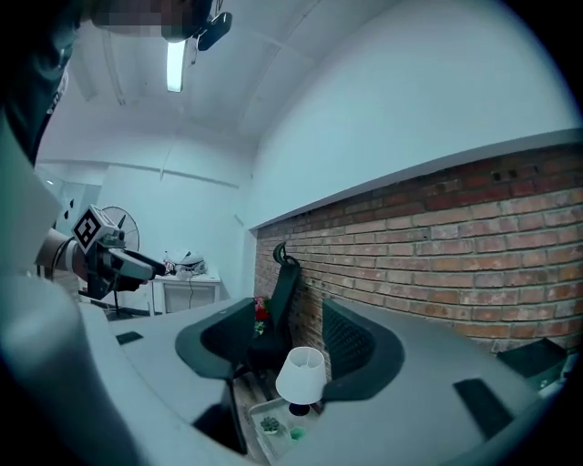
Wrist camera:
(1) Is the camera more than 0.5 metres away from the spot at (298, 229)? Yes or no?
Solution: Yes
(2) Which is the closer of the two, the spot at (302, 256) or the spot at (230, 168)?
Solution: spot at (302, 256)
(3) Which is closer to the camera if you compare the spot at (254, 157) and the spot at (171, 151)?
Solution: spot at (171, 151)
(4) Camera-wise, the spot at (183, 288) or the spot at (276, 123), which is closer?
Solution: spot at (183, 288)
